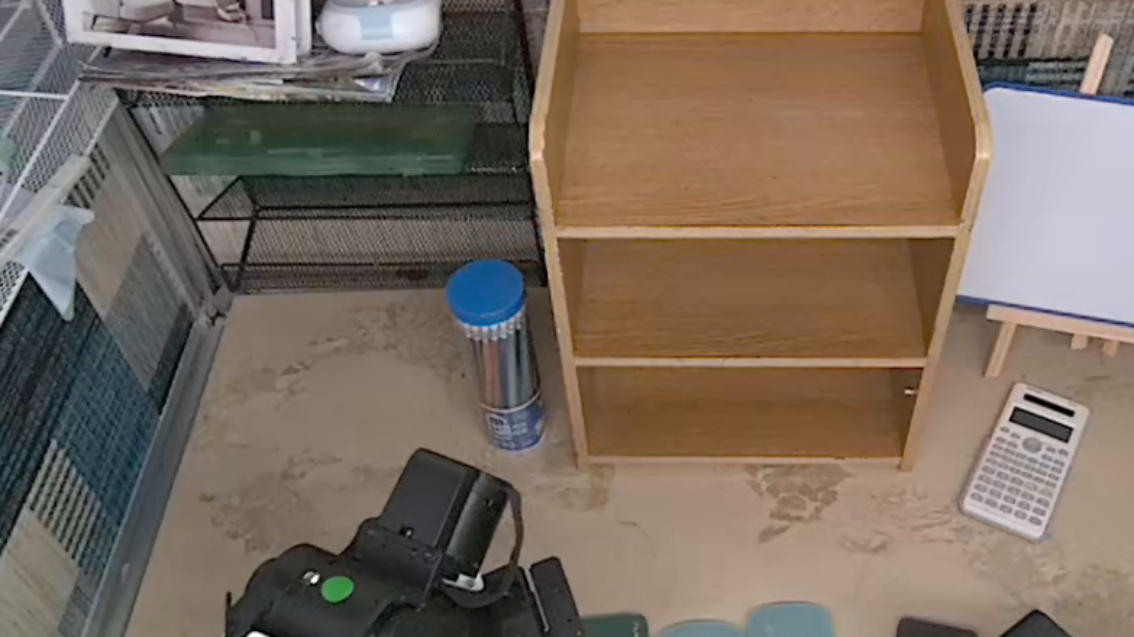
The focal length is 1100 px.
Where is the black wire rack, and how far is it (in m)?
(443, 177), 0.959 m
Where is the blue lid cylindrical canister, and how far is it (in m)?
(487, 298), 0.938 m
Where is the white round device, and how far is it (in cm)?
(357, 18), 87.8 cm
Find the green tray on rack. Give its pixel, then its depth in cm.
(228, 139), 100.8 cm
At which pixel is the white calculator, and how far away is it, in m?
(1021, 477), 1.042 m
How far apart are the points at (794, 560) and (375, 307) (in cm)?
54.3
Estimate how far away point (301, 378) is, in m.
1.153
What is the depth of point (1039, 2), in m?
1.029
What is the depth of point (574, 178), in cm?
85.8
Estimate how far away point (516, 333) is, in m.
0.961
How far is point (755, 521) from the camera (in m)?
1.038
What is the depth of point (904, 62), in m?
0.940
